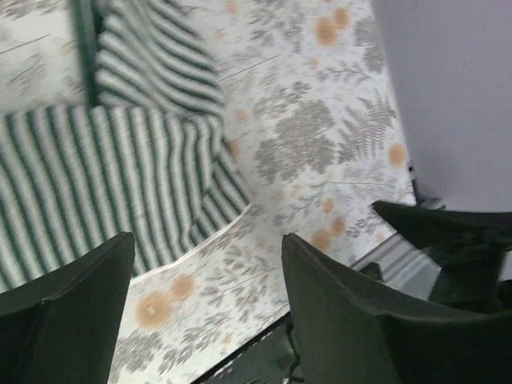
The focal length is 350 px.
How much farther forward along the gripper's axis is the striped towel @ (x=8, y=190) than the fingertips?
5.0 in

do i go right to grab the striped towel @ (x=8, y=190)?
No

